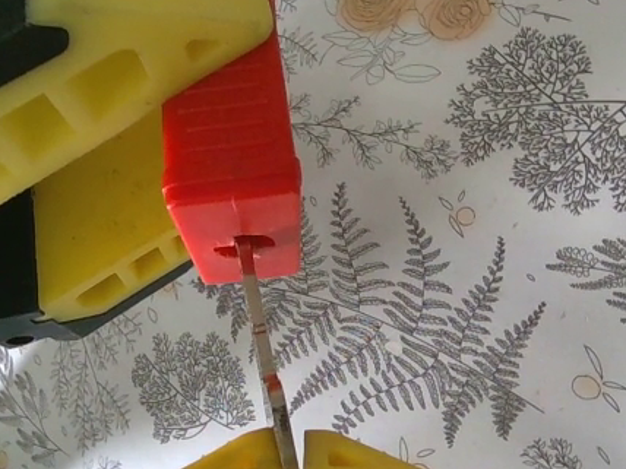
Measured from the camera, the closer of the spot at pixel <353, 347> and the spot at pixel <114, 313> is the spot at pixel <114, 313>.
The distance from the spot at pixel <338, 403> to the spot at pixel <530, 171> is 4.6 inches.
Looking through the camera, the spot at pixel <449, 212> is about 8.9 inches away.
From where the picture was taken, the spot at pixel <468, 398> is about 8.2 inches away.
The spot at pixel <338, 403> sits 9.1 inches from the camera.
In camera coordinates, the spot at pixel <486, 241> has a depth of 8.6 inches.
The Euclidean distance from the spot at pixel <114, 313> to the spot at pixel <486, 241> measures 5.6 inches.
